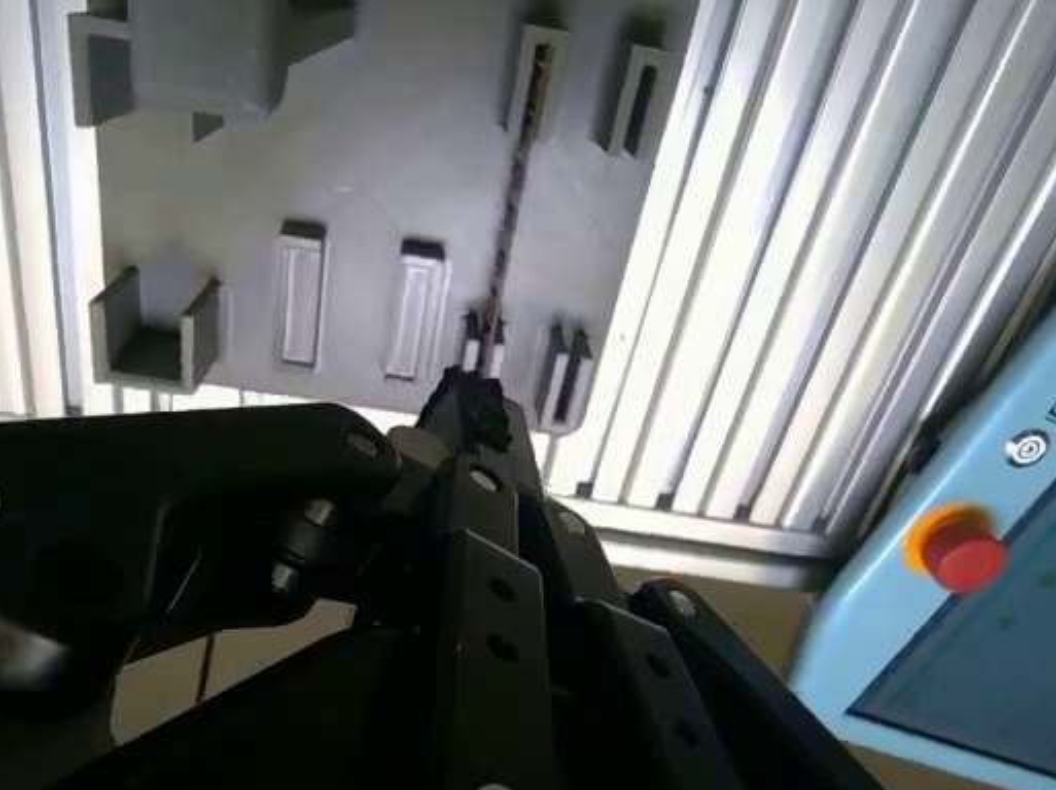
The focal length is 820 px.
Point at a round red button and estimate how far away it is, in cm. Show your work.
Location: (962, 554)
Endpoints: (937, 529), (989, 581)
Size in the image = √((989 − 937)² + (581 − 529)²) = 74 px
True size ≈ 3.0 cm
Depth = focal length × true size ÷ size in the image = 820 × 3.0 ÷ 74 = 33.2 cm
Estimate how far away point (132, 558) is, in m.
0.07
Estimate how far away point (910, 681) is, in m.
0.40
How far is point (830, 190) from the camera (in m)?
0.32
